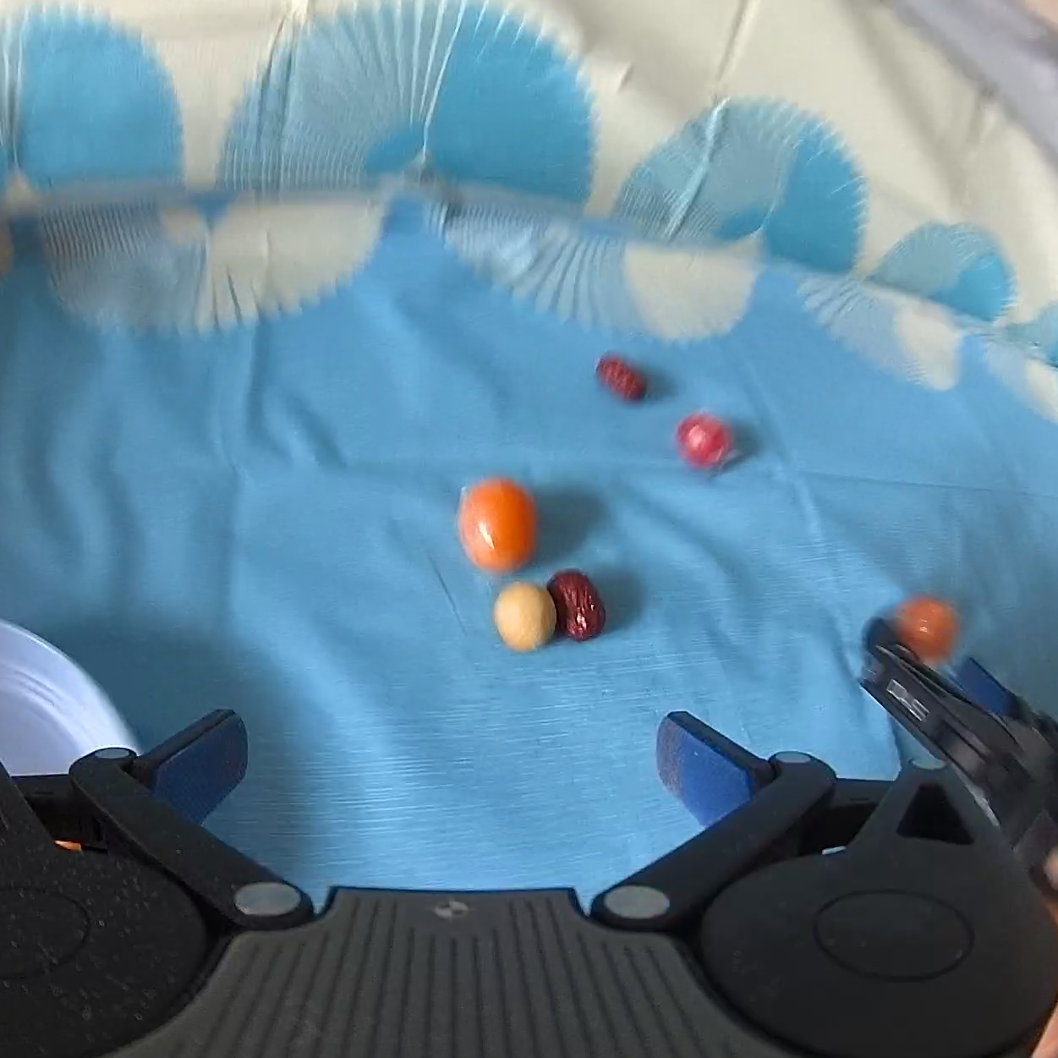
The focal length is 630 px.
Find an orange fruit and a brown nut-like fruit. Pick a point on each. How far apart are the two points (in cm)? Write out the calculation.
Orange fruit: at (495, 509), depth ≈ 26.6 cm
Brown nut-like fruit: at (579, 605), depth ≈ 26.0 cm
Difference in the image plane ≈ 5.3 cm
Depth difference = 26.6 − 26.0 = 0.6 cm
Straight-line distance = √(difference in the image plane² + depth difference²) = √(5.3² + 0.6²) = 5.3 cm
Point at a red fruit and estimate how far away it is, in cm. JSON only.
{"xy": [616, 372], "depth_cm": 34.0}
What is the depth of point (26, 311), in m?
0.33
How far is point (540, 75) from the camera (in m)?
0.34
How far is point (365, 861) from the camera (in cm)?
21.0
